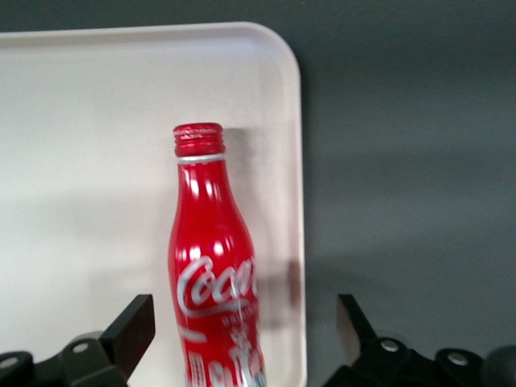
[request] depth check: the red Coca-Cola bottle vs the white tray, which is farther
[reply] white tray
